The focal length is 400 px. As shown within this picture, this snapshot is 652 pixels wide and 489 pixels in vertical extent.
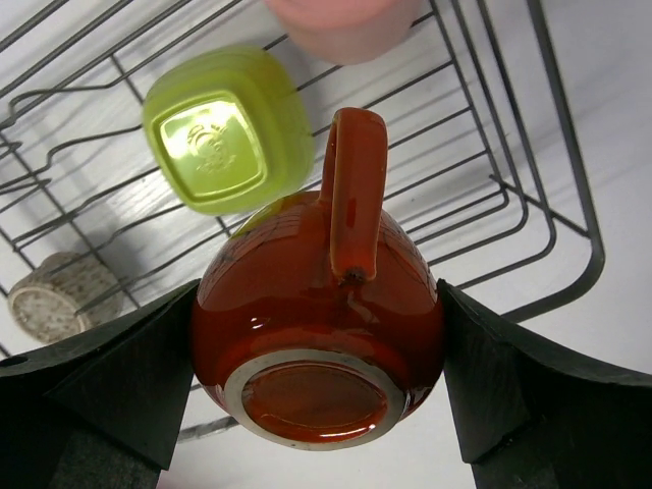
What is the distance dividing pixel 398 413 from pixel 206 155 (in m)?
0.175

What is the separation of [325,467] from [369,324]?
397 millimetres

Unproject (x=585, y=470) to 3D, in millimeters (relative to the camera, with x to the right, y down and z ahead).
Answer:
(40, 36, 63)

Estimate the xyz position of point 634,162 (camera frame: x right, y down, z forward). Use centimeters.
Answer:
(21.0, -5.6, 27.6)

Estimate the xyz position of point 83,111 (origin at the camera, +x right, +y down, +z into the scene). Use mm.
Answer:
(-185, -97, 292)

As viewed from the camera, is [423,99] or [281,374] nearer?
[281,374]

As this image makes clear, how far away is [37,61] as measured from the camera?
0.915ft

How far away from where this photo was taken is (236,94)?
21.2 cm

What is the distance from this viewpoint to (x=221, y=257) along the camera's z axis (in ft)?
0.404

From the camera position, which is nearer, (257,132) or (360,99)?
(257,132)

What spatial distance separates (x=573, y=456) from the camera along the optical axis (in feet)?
0.209

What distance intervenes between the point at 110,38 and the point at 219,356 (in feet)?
0.862

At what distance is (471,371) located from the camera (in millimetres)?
108

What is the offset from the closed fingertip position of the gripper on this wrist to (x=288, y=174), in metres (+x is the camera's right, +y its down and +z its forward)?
(-0.022, -0.059, 0.091)

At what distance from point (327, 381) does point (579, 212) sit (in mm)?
268

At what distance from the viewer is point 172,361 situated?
4.59 inches

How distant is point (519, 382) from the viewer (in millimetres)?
79

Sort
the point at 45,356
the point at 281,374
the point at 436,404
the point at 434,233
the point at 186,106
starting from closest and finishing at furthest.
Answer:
the point at 45,356 → the point at 281,374 → the point at 186,106 → the point at 434,233 → the point at 436,404

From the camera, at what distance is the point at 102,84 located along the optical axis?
28.2 centimetres

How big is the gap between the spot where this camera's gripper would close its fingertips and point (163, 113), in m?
0.144

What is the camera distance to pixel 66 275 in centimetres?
29.5

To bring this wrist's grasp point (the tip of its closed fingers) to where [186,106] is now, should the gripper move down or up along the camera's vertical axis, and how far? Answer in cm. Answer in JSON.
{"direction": "up", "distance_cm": 9.2}

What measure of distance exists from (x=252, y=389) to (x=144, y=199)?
254 mm

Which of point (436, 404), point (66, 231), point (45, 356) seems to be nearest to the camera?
point (45, 356)

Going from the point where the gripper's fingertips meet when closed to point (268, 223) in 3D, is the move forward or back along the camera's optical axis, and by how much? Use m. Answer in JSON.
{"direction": "back", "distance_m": 0.028}

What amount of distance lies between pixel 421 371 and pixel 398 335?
0.049 ft
